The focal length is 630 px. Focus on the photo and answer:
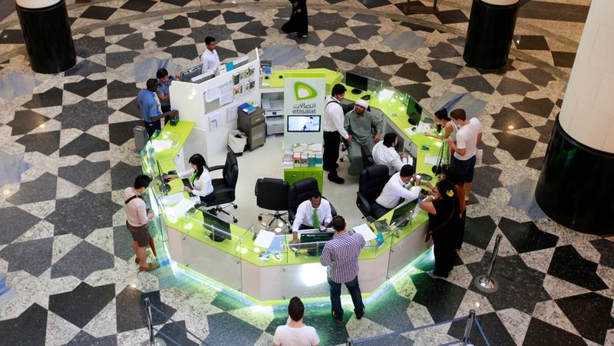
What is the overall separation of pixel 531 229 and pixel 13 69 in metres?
9.07

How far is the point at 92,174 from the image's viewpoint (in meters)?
8.89

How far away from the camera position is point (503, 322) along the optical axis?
6.89 metres

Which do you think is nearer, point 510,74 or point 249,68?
point 249,68

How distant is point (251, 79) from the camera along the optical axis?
30.4 feet

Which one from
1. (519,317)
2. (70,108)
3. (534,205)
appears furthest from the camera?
(70,108)

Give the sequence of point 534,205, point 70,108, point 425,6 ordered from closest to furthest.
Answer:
point 534,205, point 70,108, point 425,6

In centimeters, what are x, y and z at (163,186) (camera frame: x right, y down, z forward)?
(-166, 16, 736)

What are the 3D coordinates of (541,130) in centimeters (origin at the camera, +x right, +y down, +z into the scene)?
(373, -68, 1009)

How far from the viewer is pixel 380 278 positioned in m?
7.02

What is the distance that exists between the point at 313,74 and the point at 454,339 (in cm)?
362

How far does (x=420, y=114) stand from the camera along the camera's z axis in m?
8.62

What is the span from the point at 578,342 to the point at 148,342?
14.8ft

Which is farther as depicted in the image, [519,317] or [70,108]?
[70,108]

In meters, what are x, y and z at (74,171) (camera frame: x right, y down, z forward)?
(-3.27, -0.03, 8.94)

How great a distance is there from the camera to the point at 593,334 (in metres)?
6.79

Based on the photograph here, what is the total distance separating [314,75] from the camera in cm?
803

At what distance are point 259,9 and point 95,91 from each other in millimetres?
4414

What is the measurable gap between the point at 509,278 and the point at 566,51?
668cm

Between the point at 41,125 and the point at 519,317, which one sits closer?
the point at 519,317

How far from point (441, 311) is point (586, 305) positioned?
1.66 m

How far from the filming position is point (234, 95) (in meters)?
9.11

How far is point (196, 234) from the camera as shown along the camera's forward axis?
22.4ft
